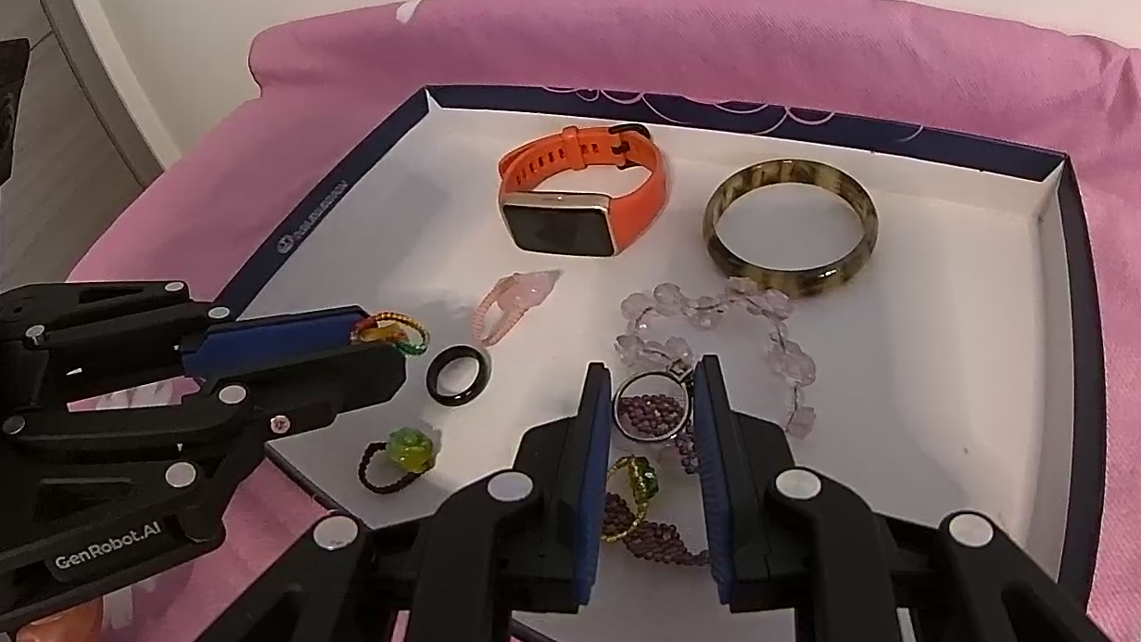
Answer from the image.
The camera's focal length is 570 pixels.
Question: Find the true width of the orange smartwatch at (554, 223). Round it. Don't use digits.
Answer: six centimetres

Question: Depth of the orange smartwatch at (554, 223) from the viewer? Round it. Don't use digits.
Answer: twenty centimetres

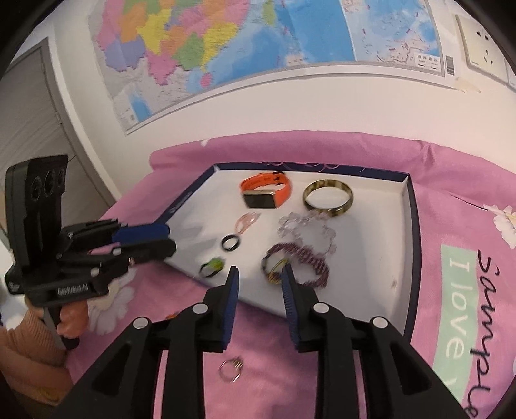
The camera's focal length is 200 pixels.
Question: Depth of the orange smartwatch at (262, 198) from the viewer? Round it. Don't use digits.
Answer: twenty-four centimetres

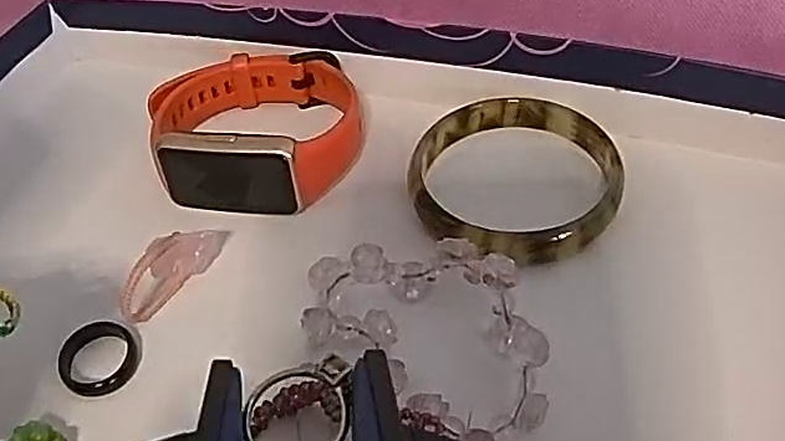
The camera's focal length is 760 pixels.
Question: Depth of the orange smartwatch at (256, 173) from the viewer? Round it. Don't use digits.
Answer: twenty-one centimetres

